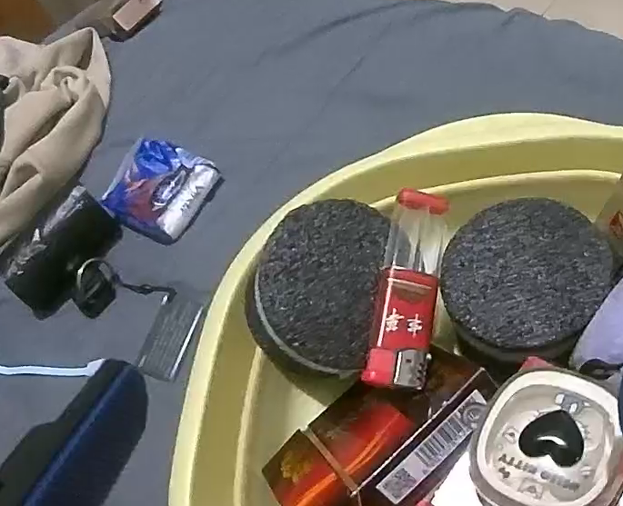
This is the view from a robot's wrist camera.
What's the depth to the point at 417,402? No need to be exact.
20 cm.
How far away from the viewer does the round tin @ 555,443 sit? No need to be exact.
13 cm.
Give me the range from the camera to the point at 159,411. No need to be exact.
27 cm.
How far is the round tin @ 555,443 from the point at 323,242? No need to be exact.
12 cm.
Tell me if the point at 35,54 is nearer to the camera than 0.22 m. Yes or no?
No.
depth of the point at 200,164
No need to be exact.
34 cm.
